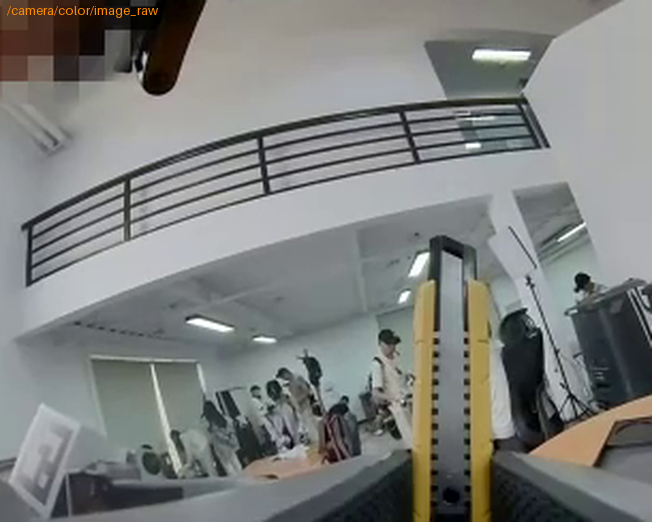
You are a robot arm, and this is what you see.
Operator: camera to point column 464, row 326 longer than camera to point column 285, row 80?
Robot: no
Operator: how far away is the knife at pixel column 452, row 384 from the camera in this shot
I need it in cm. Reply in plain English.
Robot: The camera is 10 cm from the knife at pixel column 452, row 384.
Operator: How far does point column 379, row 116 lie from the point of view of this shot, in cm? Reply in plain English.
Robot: Close to 361 cm.
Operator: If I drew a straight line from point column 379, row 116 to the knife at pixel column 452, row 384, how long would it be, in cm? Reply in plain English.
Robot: 393 cm
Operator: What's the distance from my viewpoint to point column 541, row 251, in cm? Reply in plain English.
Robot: The camera is 513 cm from point column 541, row 251.
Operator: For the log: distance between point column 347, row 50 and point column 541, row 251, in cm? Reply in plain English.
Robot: Approximately 471 cm.
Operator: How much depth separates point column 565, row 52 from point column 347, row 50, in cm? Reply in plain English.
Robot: 157 cm farther.
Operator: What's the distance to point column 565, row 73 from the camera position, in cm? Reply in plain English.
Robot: I'd estimate 250 cm.
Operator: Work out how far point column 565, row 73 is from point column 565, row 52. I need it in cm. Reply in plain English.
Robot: I'd say 23 cm.
